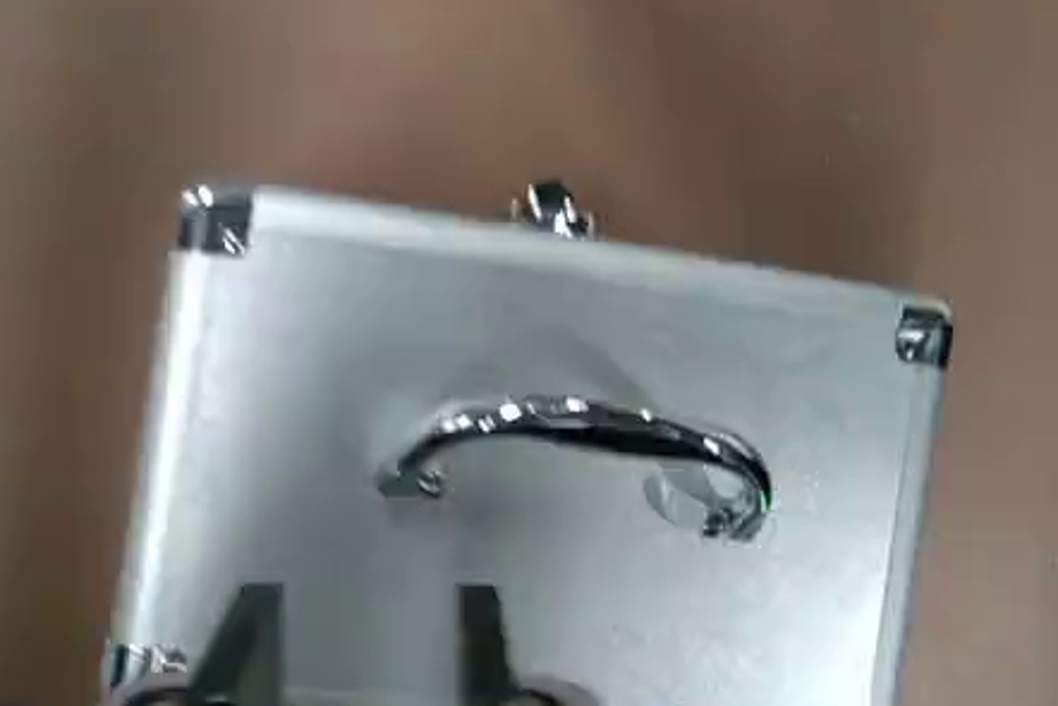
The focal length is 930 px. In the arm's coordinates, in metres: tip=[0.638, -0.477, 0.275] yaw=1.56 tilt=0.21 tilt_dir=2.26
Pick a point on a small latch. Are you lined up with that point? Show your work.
Small latch: pixel (549, 204)
Where the gripper would land: (334, 508)
Gap right in the image ≈ 0.081 m
Gap up in the image ≈ 0.098 m
Image right, in the arm's axes = (cos(yaw), sin(yaw)) = (cos(1.56), sin(1.56)) = (0.011, 1.000)
Image up, in the arm's axes = (-sin(yaw), cos(yaw)) = (-1.000, 0.011)
Move = gap right × image right + gap up × image up = 0.081 × (0.011, 1.000) + 0.098 × (-1.000, 0.011) = (-0.097, 0.082) m
Target = tip + move = (0.638, -0.477) + (-0.097, 0.082) = (0.541, -0.395) m
Length of the move = √((-0.097)² + 0.082²) = 0.127 m
Lined up (within 0.02 m)? 0.127 ≥ 0.02, so no
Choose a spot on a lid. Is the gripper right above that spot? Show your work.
Lid: pixel (539, 463)
Where the gripper would land: (334, 508)
Gap right in the image ≈ 0.061 m
Gap up in the image ≈ 0.013 m
Image right, in the arm's axes = (cos(yaw), sin(yaw)) = (cos(1.56), sin(1.56)) = (0.011, 1.000)
Image up, in the arm's axes = (-sin(yaw), cos(yaw)) = (-1.000, 0.011)
Move = gap right × image right + gap up × image up = 0.061 × (0.011, 1.000) + 0.013 × (-1.000, 0.011) = (-0.012, 0.061) m
Target = tip + move = (0.638, -0.477) + (-0.012, 0.061) = (0.626, -0.416) m
Length of the move = √((-0.012)² + 0.061²) = 0.062 m
Lined up (within 0.02 m)? 0.062 ≥ 0.02, so no
